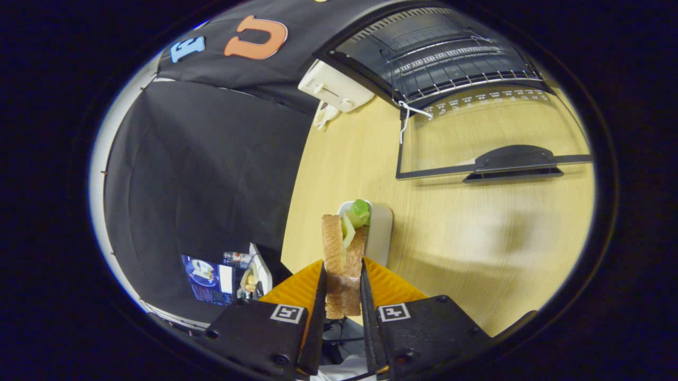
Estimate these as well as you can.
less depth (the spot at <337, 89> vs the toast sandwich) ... the toast sandwich
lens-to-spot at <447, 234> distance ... 0.165 meters
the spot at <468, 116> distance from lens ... 0.163 meters
